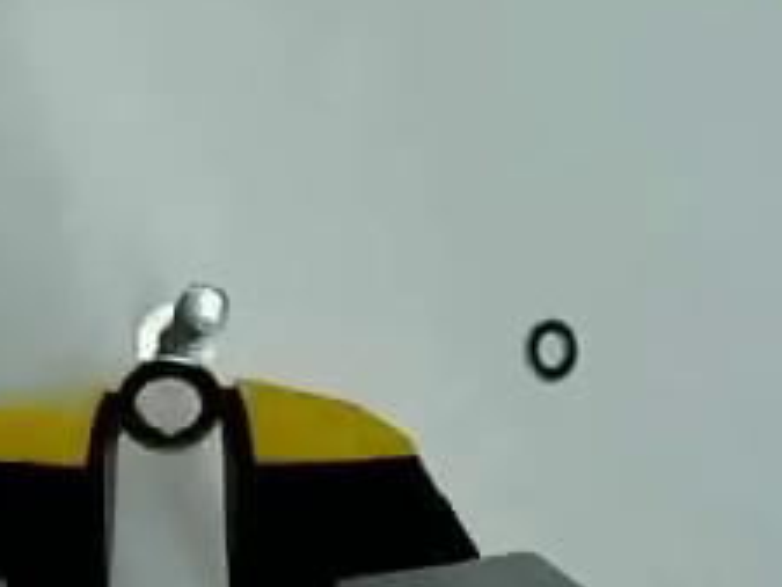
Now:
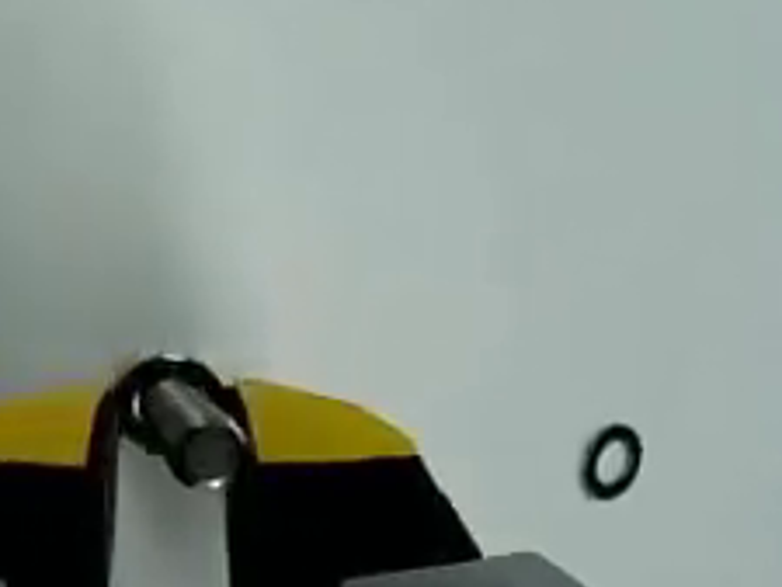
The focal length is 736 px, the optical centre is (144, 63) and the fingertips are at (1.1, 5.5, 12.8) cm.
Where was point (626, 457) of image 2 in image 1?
[563, 346]
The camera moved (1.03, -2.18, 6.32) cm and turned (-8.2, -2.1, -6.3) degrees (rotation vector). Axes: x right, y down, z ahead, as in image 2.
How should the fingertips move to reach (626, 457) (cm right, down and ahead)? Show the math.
Match in image 1: (563, 346)
Lens distortion: too large to triangulate
Estimated depth ~ 13.4 cm
Right of the camera ~ 12.0 cm
Down from the camera ~ 9.8 cm
Offset = (right, down, depth) - fingertips = (12.0, 9.8, 13.4) - (1.1, 5.5, 12.8) = (10.9, 4.3, 0.6) cm
Is that point where the fingertips would close? no
